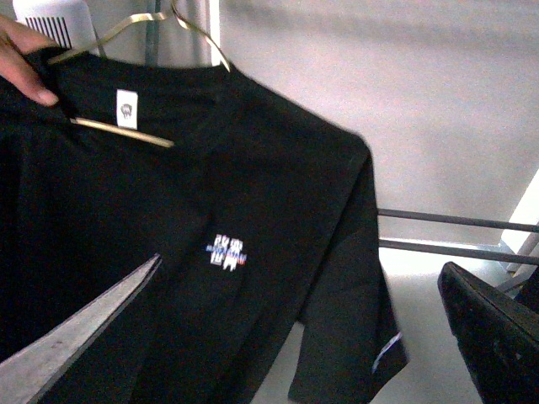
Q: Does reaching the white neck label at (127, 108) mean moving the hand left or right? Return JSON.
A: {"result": "left"}
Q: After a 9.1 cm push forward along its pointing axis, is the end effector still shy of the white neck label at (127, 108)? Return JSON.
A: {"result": true}
